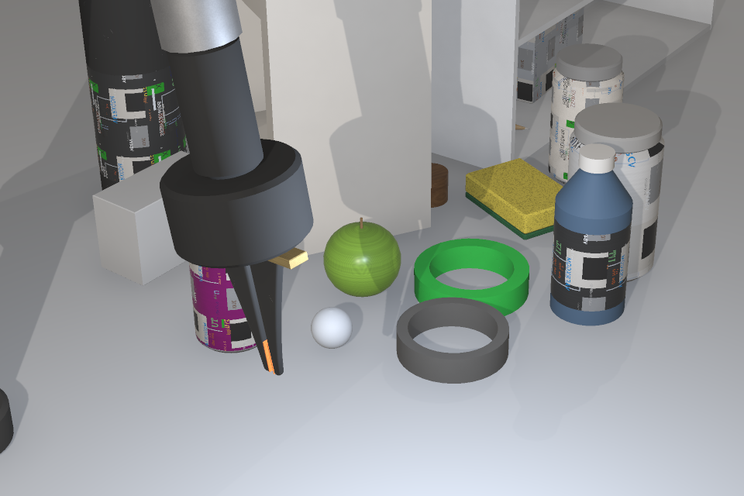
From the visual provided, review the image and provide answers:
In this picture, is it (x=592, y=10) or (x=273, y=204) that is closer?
(x=273, y=204)

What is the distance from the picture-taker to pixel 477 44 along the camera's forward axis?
1.48 metres

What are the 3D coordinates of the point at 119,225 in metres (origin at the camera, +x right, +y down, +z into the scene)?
(-0.228, -0.021, 1.336)

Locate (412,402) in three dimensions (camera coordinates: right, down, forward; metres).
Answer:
(0.033, 0.125, 1.192)

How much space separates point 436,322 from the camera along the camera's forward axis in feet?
4.21

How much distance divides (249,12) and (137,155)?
23.9cm

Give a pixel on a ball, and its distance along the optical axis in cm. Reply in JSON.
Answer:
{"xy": [332, 328], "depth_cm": 123.8}

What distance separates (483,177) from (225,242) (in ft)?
2.17

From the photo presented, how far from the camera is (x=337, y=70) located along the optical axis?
1.31 m

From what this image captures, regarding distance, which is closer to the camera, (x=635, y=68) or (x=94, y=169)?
(x=94, y=169)

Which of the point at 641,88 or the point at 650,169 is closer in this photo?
the point at 650,169

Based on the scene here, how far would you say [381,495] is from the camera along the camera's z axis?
43.03 inches

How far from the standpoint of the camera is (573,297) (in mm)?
1274

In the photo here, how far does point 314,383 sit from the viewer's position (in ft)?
3.99

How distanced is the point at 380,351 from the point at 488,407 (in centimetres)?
11.9

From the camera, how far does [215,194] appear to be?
830 mm

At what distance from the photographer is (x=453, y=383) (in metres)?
1.21

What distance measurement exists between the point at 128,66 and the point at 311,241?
0.24 meters
